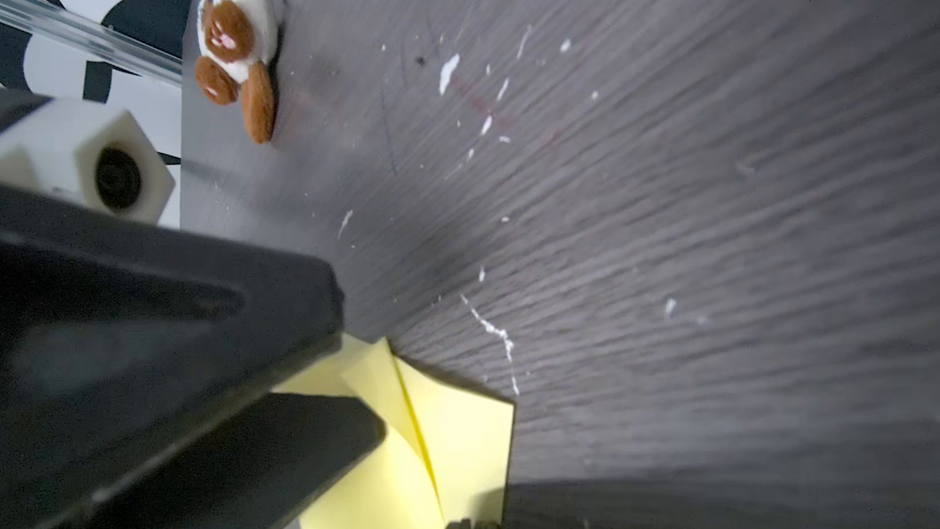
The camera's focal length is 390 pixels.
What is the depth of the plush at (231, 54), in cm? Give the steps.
Physical size ≈ 4.3 cm
Opposite edges: (200, 53), (273, 56)
Size in pixels = √((273 − 200)² + (56 − 53)²) = 73 px
Distance from the camera = focal length × physical size / size in pixels = 390 × 4.3 / 73 = 23.0 cm
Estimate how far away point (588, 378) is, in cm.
7.9
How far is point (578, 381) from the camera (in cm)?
8.1
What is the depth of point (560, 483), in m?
0.082
